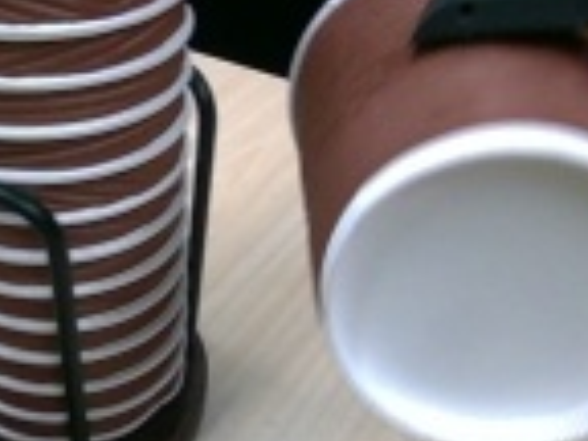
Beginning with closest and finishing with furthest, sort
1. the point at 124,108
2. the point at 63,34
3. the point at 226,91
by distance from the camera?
the point at 63,34
the point at 124,108
the point at 226,91

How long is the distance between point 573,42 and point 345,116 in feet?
0.145

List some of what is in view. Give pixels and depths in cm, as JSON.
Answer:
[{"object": "held brown cup", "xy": [479, 218], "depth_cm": 14.9}]

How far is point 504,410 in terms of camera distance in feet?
0.545

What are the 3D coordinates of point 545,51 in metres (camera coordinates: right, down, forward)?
(0.045, -0.031, 0.168)

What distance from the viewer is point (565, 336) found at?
6.28 inches

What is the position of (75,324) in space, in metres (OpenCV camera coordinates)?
(-0.066, 0.031, 0.261)

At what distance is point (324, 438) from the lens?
1.102ft

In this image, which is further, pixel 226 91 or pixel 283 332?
pixel 226 91

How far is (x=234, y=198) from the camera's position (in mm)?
452

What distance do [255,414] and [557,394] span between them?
0.635 ft

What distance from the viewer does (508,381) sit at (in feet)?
0.539

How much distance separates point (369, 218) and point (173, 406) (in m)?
0.196

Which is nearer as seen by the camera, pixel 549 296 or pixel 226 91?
pixel 549 296

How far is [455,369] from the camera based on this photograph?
164 mm

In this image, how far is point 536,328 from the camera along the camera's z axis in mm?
159

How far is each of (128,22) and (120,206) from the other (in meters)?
0.056

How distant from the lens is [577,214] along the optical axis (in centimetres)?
14.8
